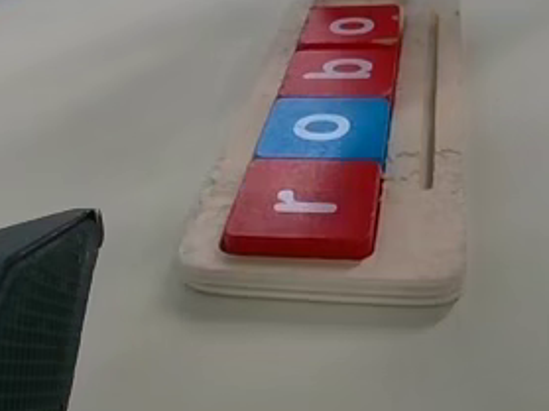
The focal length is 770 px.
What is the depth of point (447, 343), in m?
0.142
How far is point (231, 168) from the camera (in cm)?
18.2
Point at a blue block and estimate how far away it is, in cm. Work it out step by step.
Location: (305, 128)
Edge pixels: (265, 125), (387, 132)
Apparent span = √((387 - 265)² + (132 - 125)²) = 122 px
Real span ≈ 3.0 cm
Distance from the camera = focal length × real span / apparent span = 770 × 3.0 / 122 = 18.9 cm
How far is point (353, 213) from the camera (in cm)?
15.9
